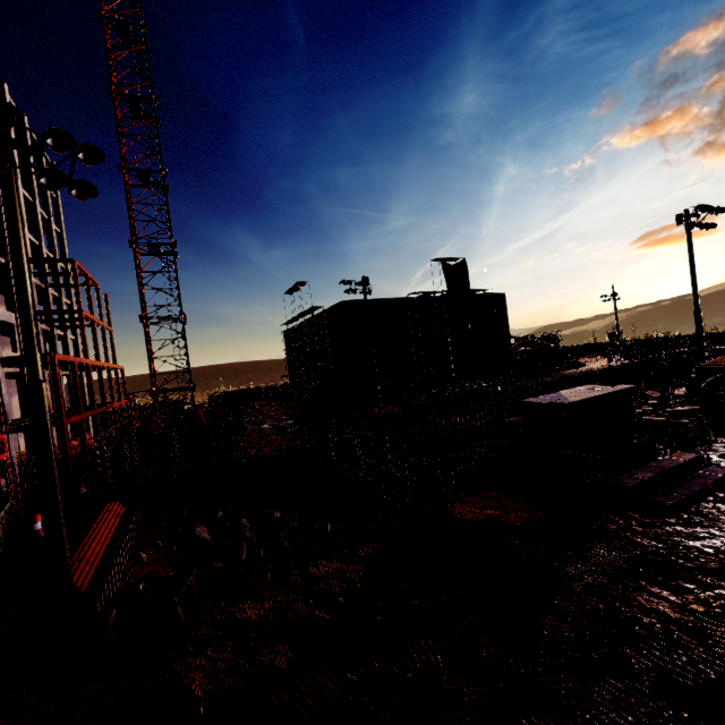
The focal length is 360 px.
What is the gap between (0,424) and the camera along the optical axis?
54.4 feet

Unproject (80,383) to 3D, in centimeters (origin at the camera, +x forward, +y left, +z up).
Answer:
(4109, 3191, -238)

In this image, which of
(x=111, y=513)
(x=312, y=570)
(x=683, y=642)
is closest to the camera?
(x=683, y=642)

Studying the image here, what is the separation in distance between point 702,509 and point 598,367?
42564mm

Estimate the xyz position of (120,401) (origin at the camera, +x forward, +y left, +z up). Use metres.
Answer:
(39.50, 26.35, -4.26)

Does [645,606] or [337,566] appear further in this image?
[337,566]

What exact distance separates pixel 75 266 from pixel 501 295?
4630 cm

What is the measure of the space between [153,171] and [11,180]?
2017cm

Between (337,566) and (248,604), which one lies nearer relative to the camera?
(248,604)

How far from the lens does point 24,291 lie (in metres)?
7.96

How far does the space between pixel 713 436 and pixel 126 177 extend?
36248mm

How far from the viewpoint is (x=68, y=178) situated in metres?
8.35

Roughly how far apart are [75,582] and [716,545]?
51.8 feet

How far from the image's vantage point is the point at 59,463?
29016 mm

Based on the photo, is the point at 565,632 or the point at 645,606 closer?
the point at 565,632

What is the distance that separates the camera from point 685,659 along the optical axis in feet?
19.0

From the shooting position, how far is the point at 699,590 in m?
7.29

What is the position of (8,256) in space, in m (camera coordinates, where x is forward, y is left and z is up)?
(26.64, 26.02, 7.78)

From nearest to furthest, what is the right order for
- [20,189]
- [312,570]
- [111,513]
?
[312,570], [111,513], [20,189]

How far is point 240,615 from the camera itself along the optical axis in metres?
8.16

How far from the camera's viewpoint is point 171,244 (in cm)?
2711

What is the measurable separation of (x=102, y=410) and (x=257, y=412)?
18.3m

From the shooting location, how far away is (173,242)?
25125 mm
